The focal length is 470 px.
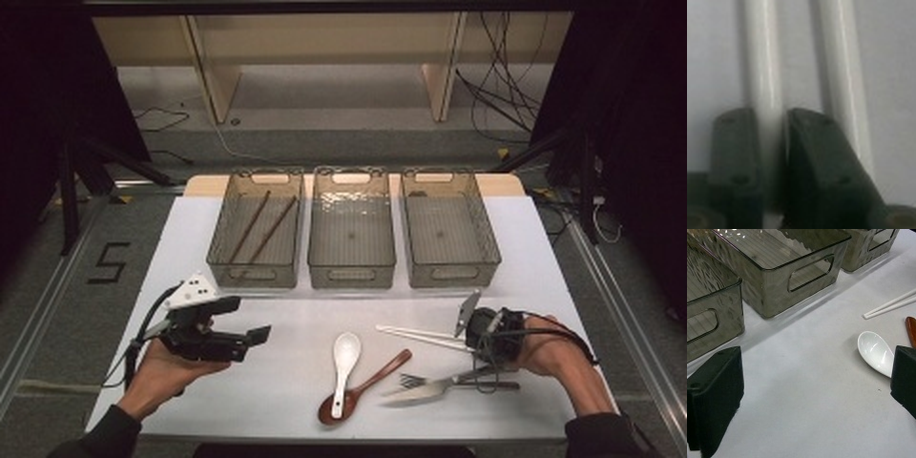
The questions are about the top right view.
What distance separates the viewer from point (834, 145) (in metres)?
0.085

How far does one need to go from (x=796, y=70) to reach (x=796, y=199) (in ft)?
0.110

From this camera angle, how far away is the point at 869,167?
0.119 metres

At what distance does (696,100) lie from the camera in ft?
0.341

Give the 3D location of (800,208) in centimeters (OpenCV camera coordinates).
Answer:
(0.0, 1.7, 8.5)

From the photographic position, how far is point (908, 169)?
12.4cm

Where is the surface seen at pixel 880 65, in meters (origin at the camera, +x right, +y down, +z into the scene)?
(0.018, -0.012, 0.117)

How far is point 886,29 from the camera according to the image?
115 millimetres

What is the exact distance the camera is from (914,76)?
4.72 inches

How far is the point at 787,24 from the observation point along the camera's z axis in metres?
0.107

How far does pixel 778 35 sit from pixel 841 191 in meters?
0.045

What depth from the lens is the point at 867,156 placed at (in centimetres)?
11.8

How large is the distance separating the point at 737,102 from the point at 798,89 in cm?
1.4

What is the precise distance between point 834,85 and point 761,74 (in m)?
0.018

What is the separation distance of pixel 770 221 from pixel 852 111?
3.5 centimetres

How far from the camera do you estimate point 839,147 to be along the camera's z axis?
0.084 meters

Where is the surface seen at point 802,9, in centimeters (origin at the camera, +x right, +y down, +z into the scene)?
(0.0, -2.4, 10.8)
